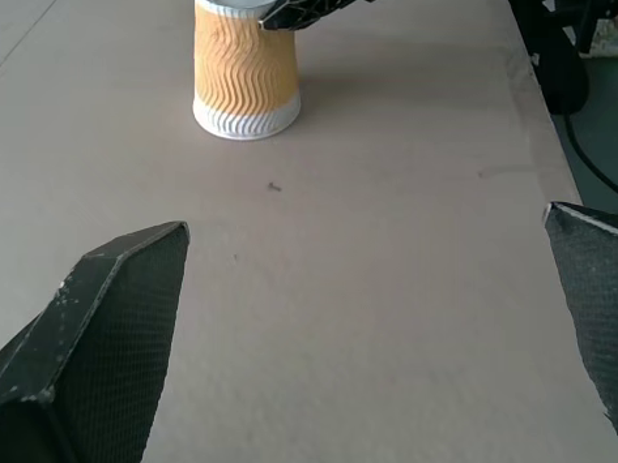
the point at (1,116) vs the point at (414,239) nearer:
point at (414,239)
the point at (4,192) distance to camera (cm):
29.0
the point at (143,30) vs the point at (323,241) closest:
point at (323,241)
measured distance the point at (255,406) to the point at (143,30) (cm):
30.9
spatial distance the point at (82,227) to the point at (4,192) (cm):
5.6
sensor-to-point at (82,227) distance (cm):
27.7
